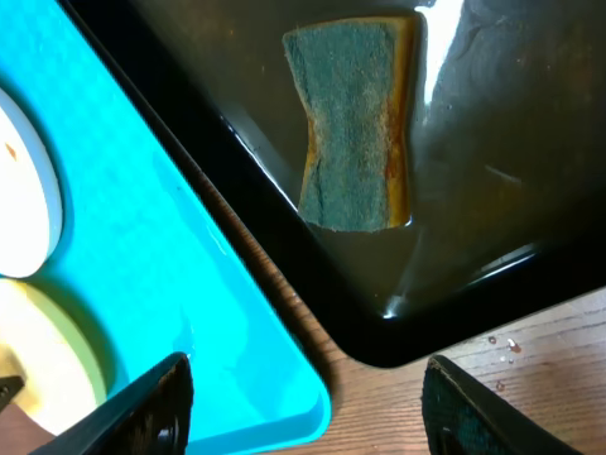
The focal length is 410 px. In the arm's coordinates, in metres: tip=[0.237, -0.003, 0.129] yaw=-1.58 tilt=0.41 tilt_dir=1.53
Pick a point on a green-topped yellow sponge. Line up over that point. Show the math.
Green-topped yellow sponge: pixel (350, 52)
Going straight down, the gripper lands at: (410, 201)
Gap right in the picture ~ -0.030 m
Gap up in the picture ~ 0.068 m
Picture right, in the arm's axes = (cos(yaw), sin(yaw)) = (cos(-1.58), sin(-1.58)) = (-0.009, -1.000)
Picture up, in the arm's axes = (-sin(yaw), cos(yaw)) = (1.000, -0.009)
Move = gap right * picture right + gap up * picture up = -0.030 * (-0.009, -1.000) + 0.068 * (1.000, -0.009) = (0.068, 0.029) m
Target = tip + move = (0.237, -0.003) + (0.068, 0.029) = (0.305, 0.026) m
Length of the move = sqrt(0.068**2 + 0.029**2) = 0.074 m
Lined up already (within 0.02 m)? 0.074 >= 0.02, so no
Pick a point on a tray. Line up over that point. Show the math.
Tray: pixel (145, 276)
Going straight down, the gripper lands at: (410, 201)
Gap right in the picture ~ -0.199 m
Gap up in the picture ~ -0.097 m
Picture right, in the arm's axes = (cos(yaw), sin(yaw)) = (cos(-1.58), sin(-1.58)) = (-0.009, -1.000)
Picture up, in the arm's axes = (-sin(yaw), cos(yaw)) = (1.000, -0.009)
Move = gap right * picture right + gap up * picture up = -0.199 * (-0.009, -1.000) + (-0.097) * (1.000, -0.009) = (-0.095, 0.200) m
Target = tip + move = (0.237, -0.003) + (-0.095, 0.200) = (0.142, 0.197) m
Length of the move = sqrt((-0.095)**2 + 0.200**2) = 0.221 m
Lined up already (within 0.02 m)? 0.221 >= 0.02, so no
